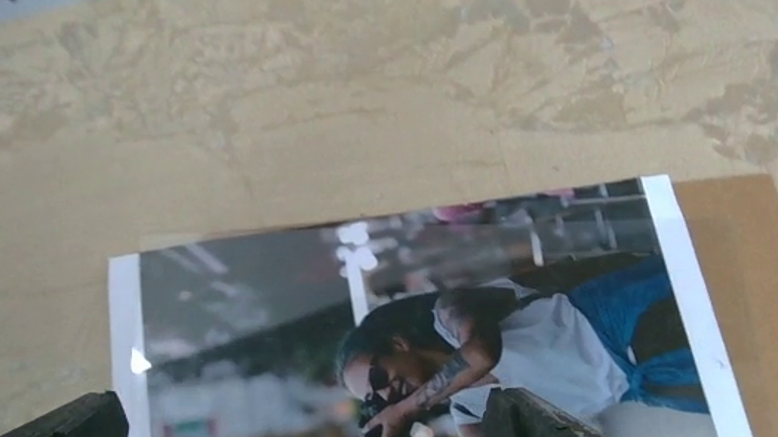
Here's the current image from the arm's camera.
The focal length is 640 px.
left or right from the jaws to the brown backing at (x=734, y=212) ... Right
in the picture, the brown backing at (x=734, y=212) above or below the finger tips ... Above
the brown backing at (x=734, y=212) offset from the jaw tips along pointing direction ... 17.4 cm
